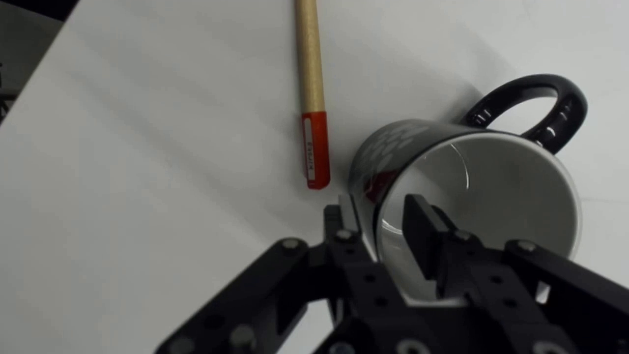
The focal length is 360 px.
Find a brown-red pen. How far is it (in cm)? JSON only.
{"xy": [312, 93], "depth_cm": 21.4}
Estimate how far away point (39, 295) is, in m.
0.25
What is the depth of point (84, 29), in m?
0.22
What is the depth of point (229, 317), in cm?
8.9
